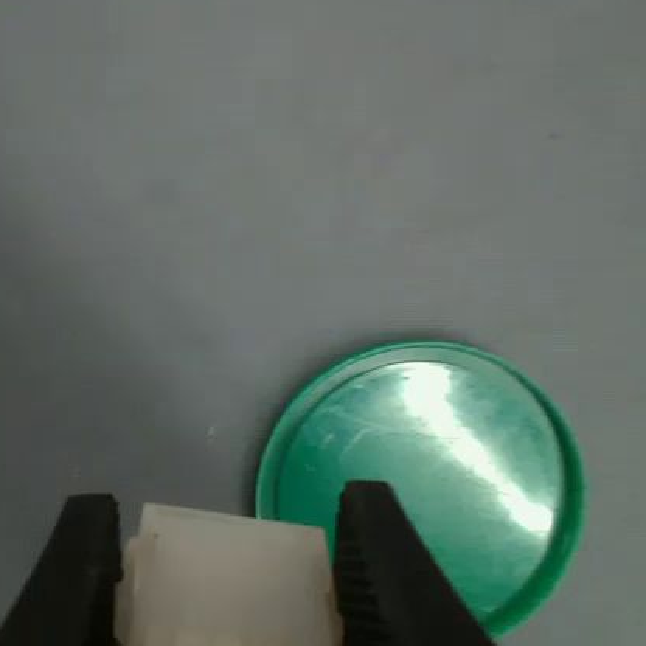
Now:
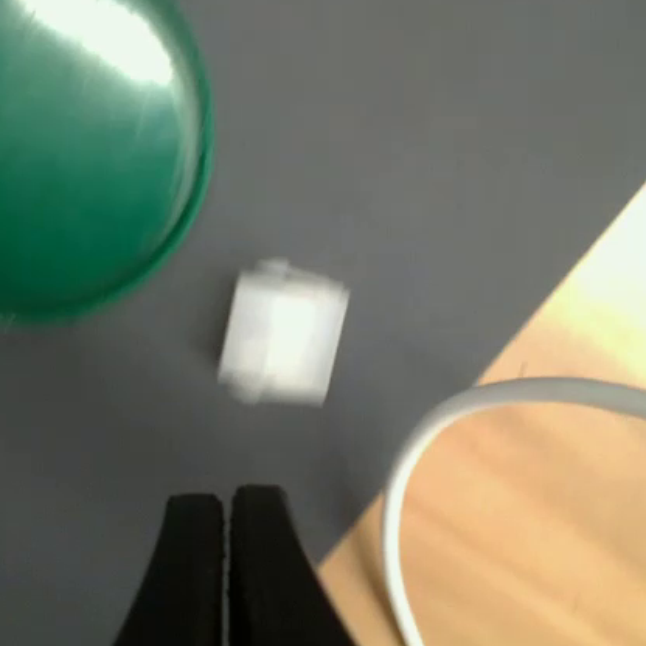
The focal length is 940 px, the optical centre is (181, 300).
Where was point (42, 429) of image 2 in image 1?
out of view
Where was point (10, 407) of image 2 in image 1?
out of view
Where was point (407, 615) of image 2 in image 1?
out of view
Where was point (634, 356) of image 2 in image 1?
out of view
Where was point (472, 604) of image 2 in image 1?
out of view
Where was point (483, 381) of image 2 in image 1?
out of view
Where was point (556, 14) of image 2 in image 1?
out of view
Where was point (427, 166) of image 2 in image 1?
out of view
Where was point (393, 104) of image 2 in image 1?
out of view
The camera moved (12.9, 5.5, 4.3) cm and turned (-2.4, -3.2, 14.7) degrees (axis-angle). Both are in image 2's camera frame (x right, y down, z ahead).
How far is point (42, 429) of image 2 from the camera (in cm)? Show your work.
Match in image 1: out of view, so can't triangulate
Depth ≈ 22.5 cm
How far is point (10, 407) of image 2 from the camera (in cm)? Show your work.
Match in image 1: out of view, so can't triangulate
Depth ≈ 22.4 cm
